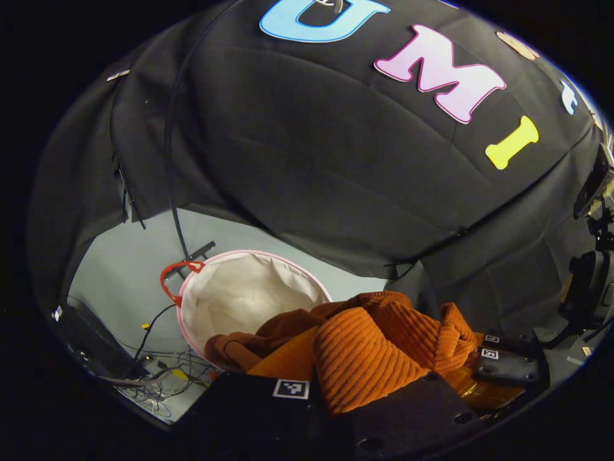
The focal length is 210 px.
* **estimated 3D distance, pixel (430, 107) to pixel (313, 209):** 61.4 cm
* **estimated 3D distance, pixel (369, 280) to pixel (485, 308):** 67.0 cm
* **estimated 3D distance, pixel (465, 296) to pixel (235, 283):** 91.5 cm
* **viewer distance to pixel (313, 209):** 83.3 cm
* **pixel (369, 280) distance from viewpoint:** 110.2 cm
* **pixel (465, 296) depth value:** 65.1 cm
